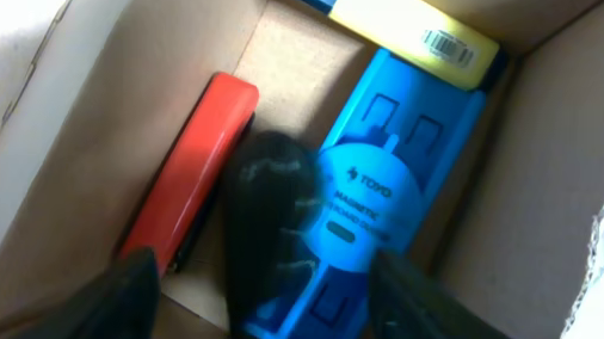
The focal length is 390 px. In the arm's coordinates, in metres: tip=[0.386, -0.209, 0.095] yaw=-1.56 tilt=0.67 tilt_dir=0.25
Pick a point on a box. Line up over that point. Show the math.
Box: at (170, 16)
Where the gripper would land: (287, 242)
Gap right in the picture ≈ -0.037 m
Gap up in the picture ≈ 0.081 m
Picture right, in the arm's axes = (cos(yaw), sin(yaw)) = (cos(-1.56), sin(-1.56)) = (0.011, -1.000)
Picture up, in the arm's axes = (-sin(yaw), cos(yaw)) = (1.000, 0.011)
Move = gap right × picture right + gap up × picture up = -0.037 × (0.011, -1.000) + 0.081 × (1.000, 0.011) = (0.081, 0.038) m
New position = tip + move = (0.386, -0.209) + (0.081, 0.038) = (0.467, -0.171) m
Length of the move = √(0.081² + 0.038²) = 0.089 m
Lined up before moving (within 0.02 m)? 0.089 ≥ 0.02, so no
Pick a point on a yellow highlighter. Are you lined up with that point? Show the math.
Yellow highlighter: at (361, 0)
Where the gripper would land: (287, 242)
Gap right in the picture ≈ 0.033 m
Gap up in the picture ≈ 0.103 m
Picture right, in the arm's axes = (cos(yaw), sin(yaw)) = (cos(-1.56), sin(-1.56)) = (0.011, -1.000)
Picture up, in the arm's axes = (-sin(yaw), cos(yaw)) = (1.000, 0.011)
Move = gap right × picture right + gap up × picture up = 0.033 × (0.011, -1.000) + 0.103 × (1.000, 0.011) = (0.103, -0.032) m
New position = tip + move = (0.386, -0.209) + (0.103, -0.032) = (0.489, -0.241) m
Length of the move = √(0.103² + (-0.032)²) = 0.108 m
Lined up (within 0.02 m)? 0.108 ≥ 0.02, so no
